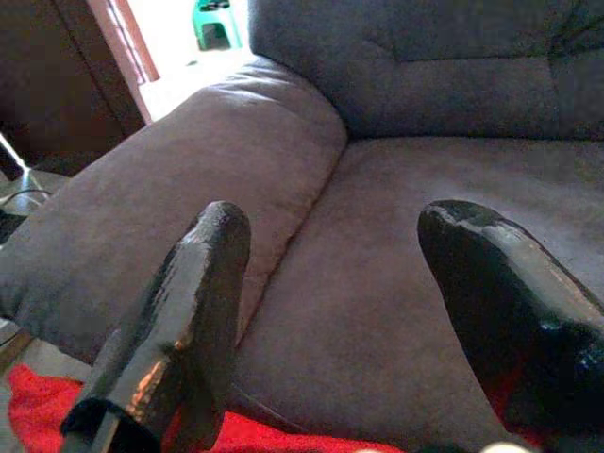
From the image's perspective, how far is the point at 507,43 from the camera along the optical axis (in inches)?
21.67

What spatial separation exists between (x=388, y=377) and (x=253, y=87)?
47.6 cm

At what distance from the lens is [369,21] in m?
0.595

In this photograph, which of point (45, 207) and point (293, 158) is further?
point (293, 158)

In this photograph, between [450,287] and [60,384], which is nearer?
[450,287]

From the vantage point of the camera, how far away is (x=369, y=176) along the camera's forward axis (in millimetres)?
557

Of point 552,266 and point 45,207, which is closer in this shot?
point 552,266

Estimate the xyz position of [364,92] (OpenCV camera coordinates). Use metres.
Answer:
(0.108, -0.213, 0.634)

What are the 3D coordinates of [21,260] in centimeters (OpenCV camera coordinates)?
(-27.3, 4.0, 36.3)

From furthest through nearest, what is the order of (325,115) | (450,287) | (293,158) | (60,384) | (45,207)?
(325,115), (293,158), (45,207), (60,384), (450,287)

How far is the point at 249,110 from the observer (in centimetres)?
55.3

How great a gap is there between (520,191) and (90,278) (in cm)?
49.5

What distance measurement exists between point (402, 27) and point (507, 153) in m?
0.251

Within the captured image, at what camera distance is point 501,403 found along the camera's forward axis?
2.76 inches

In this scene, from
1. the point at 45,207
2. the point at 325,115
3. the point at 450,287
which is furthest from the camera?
the point at 325,115

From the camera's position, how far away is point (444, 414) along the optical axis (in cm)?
32.0

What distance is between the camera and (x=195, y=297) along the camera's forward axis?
0.198ft

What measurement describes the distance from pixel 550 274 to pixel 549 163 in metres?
0.548

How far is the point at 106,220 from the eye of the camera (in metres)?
0.381

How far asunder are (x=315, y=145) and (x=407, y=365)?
35.3 cm

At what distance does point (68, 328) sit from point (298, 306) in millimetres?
225

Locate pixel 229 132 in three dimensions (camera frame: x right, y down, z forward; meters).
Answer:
(-0.095, -0.116, 0.505)

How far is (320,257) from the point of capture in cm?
45.6
